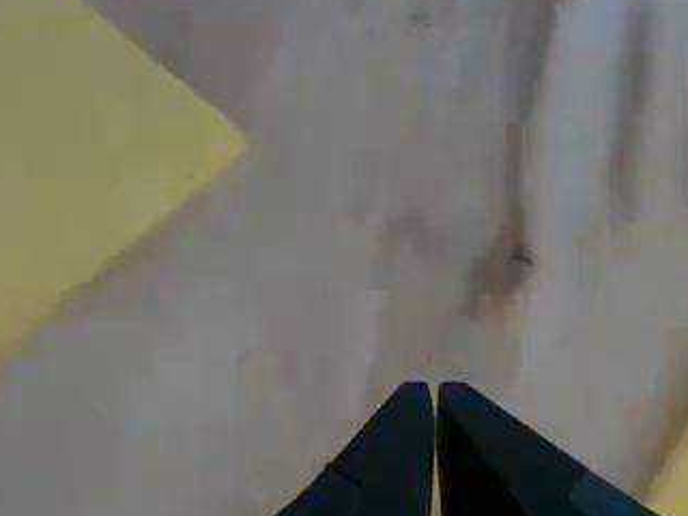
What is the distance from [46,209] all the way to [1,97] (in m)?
0.036

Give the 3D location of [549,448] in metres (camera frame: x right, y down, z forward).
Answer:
(0.024, 0.022, 0.078)

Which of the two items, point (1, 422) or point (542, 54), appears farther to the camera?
point (542, 54)

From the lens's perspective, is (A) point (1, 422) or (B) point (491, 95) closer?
(A) point (1, 422)

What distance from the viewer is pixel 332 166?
0.206 meters

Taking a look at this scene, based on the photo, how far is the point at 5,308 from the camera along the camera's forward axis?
17.4 centimetres

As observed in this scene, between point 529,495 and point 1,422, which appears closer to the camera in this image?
point 529,495

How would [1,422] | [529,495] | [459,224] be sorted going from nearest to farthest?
[529,495], [1,422], [459,224]

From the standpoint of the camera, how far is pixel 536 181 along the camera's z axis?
0.214 m

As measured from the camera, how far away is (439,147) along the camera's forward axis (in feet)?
0.700

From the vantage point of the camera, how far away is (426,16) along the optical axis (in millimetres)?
231

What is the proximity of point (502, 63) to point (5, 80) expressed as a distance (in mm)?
149

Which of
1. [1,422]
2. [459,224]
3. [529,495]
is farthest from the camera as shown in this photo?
[459,224]

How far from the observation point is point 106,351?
6.90 inches

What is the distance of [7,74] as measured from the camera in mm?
199

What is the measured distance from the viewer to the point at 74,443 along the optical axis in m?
0.165

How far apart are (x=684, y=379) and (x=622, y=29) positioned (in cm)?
12.3

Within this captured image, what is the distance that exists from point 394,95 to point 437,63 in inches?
0.78

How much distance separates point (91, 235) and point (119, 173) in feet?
0.064

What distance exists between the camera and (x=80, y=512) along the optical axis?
0.160 meters

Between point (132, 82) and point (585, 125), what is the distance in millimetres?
140

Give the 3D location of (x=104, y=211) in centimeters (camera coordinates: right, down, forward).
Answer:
(-6.4, -1.2, 18.9)

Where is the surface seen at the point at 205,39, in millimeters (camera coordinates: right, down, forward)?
(-41, -65, 215)
